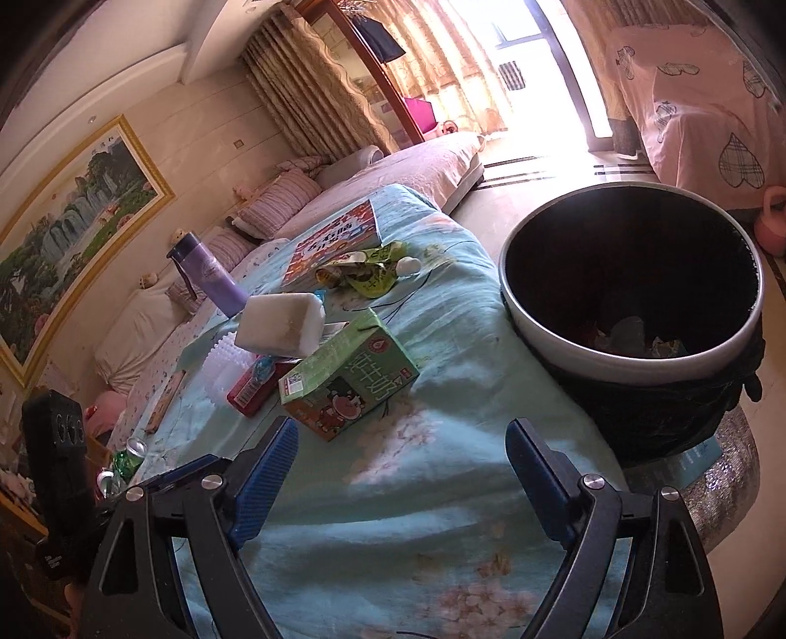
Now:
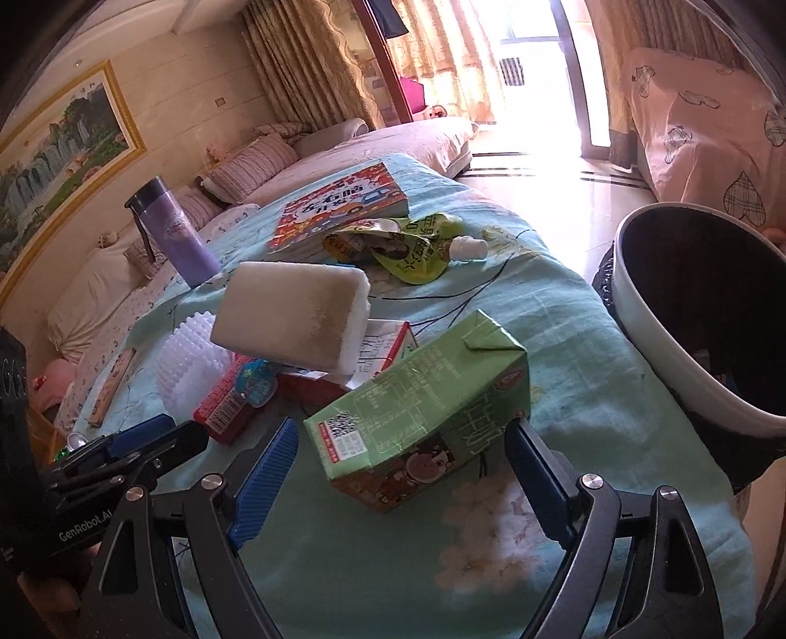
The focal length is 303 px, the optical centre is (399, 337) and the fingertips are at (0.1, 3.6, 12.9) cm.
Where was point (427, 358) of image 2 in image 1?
[338, 338]
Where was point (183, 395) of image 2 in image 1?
[221, 387]
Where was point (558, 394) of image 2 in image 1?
[439, 359]
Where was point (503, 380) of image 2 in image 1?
[375, 346]
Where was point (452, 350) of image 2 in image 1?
[350, 332]
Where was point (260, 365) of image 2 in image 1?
[266, 359]
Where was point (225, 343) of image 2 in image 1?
[243, 346]
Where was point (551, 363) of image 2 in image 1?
[439, 338]
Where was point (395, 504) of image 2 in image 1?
[333, 434]
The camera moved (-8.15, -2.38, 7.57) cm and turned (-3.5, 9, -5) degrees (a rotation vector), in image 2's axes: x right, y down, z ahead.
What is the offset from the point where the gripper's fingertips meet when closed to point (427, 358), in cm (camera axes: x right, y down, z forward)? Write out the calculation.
In image 1: (338, 338)
Lens distortion: small
Corrected for the turn = (338, 338) rotated by (3.5, -9, 5) degrees = (287, 311)
Shift in x = 287 - 427 = -140 px
Pixels from centre = 287 - 399 = -112 px
Depth = (focal length * move right - pixels from centre * move ahead) / shift = (303 * (-8.15) - (-112) * 7.57) / (-140) = (-2469.45 - (-847.84)) / (-140) = -1621.61 / (-140) = 11.6 cm
Right of the camera = (x - centre x) * depth / focal length = (427 - 399) * 11.6 / 303 = 1.1 cm
Down from the camera = (y - centre y) * depth / focal length = (358 - 337) * 11.6 / 303 = 0.8 cm
From the fingertips = (right, down, depth) - fingertips = (1.1, 0.8, 11.6) - (0.1, 3.6, 12.9) = (1.0, -2.8, -1.3) cm
Would closing now pinch that exact spot? no
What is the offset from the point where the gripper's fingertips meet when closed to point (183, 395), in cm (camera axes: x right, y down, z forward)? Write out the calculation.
In image 1: (221, 387)
Lens distortion: too large to triangulate
Estimated depth: about 18.1 cm
Right of the camera: about -16.1 cm
Down from the camera: about 4.4 cm
From the fingertips = (right, down, depth) - fingertips = (-16.1, 4.4, 18.1) - (0.1, 3.6, 12.9) = (-16.2, 0.8, 5.2) cm
Would closing now pinch that exact spot? no
